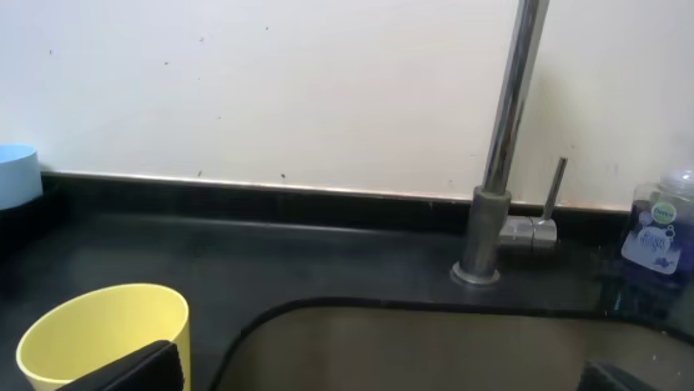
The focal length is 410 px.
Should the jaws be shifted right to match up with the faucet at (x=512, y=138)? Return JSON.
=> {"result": true}
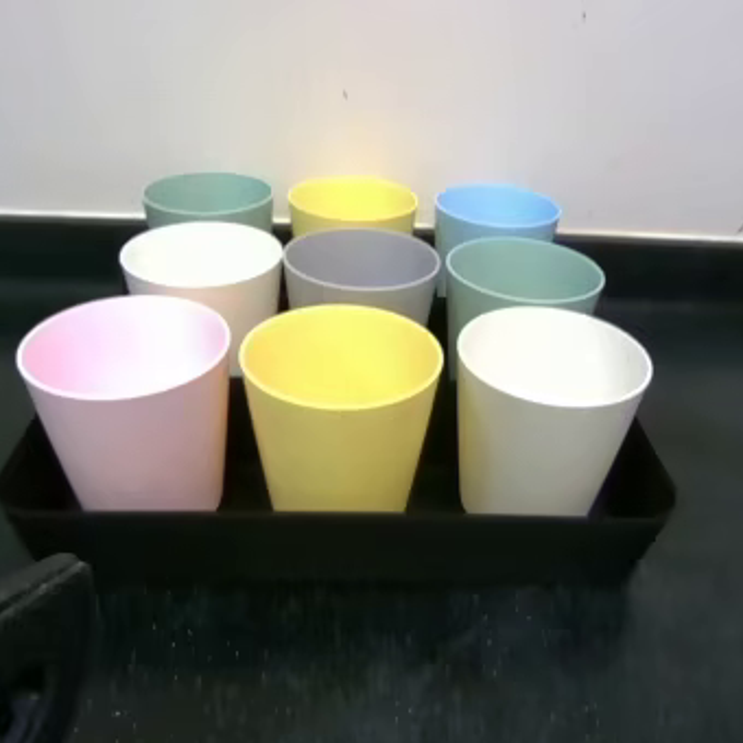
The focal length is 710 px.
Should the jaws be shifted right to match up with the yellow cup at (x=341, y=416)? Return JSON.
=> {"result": false}
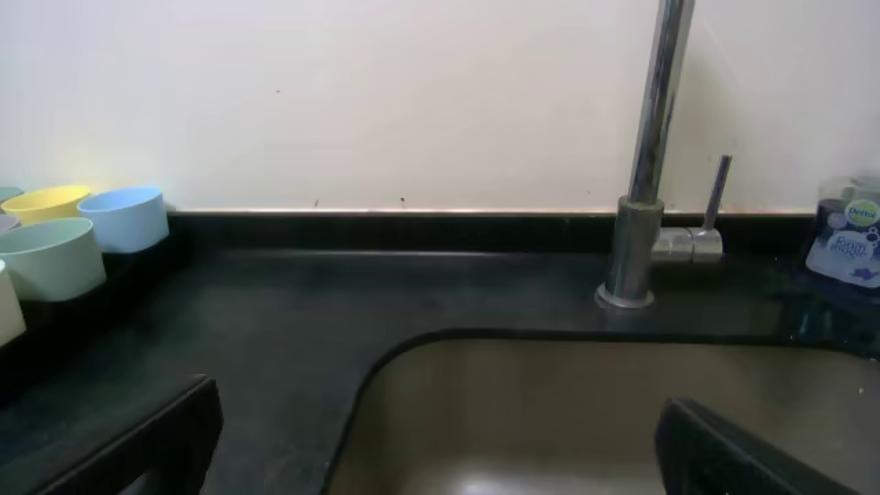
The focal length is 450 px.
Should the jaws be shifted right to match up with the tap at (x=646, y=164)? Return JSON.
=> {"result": true}
